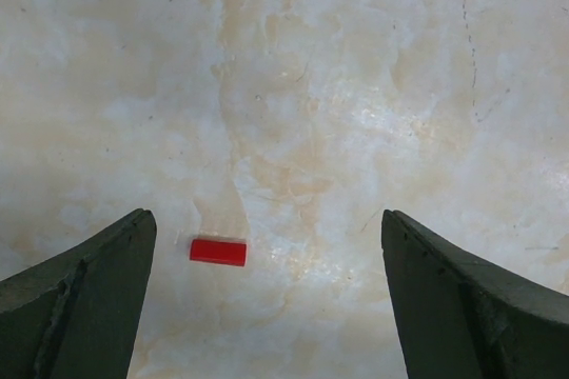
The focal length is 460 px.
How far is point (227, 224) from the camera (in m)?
0.252
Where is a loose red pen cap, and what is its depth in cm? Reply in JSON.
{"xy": [218, 251], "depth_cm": 24.9}
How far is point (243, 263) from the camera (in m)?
0.249
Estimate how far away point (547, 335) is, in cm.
6.0
